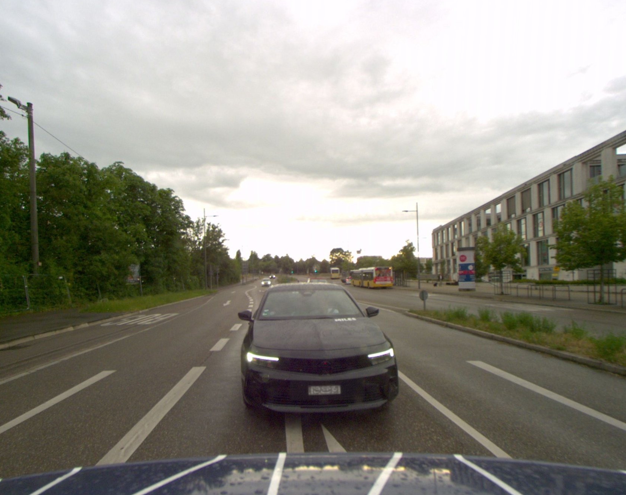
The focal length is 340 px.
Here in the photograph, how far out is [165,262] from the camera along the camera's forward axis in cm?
3534

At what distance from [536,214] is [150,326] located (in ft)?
181

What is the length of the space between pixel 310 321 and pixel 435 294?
29.4m

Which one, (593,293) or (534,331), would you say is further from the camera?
(593,293)

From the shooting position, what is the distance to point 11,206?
16.6 meters

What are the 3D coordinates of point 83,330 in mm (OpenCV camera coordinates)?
(-8814, 3193, 12063)

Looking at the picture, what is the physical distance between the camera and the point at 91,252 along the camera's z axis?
2492 centimetres

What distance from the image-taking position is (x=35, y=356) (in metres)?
7.78

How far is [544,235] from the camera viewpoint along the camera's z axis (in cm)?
4955

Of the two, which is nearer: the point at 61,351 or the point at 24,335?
the point at 61,351

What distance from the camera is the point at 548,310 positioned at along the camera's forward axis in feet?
58.3

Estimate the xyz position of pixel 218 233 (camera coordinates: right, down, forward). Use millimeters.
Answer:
(-16386, -2213, 57812)

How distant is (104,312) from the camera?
16.5 metres

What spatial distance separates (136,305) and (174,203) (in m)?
22.9

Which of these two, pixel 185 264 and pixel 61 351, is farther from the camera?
pixel 185 264

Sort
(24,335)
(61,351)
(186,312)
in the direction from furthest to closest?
(186,312) > (24,335) > (61,351)

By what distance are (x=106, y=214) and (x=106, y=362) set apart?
974 inches

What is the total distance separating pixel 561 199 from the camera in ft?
154

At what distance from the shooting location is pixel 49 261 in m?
19.9

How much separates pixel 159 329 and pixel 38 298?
392 inches

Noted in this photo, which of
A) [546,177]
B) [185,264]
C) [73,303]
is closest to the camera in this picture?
[73,303]

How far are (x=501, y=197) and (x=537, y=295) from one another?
135 feet

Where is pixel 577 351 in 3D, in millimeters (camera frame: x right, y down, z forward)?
(5281, 2137, 7232)
